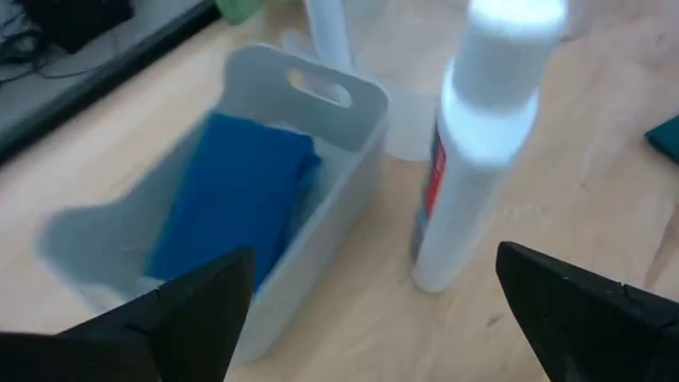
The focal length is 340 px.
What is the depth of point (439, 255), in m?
0.20
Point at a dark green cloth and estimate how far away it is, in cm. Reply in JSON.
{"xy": [659, 138], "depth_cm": 28.1}
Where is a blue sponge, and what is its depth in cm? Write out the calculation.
Location: (256, 162)
Edges: (180, 186), (287, 229)
Size in pixels = sqrt((287 - 180)^2 + (229 - 186)^2) = 115 px
Real size ≈ 7.5 cm
Distance = focal length * real size / size in pixels = 340 * 7.5 / 115 = 22.2 cm
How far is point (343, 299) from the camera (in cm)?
25.1
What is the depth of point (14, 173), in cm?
31.9
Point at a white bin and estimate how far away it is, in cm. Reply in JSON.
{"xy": [260, 97], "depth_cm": 28.3}
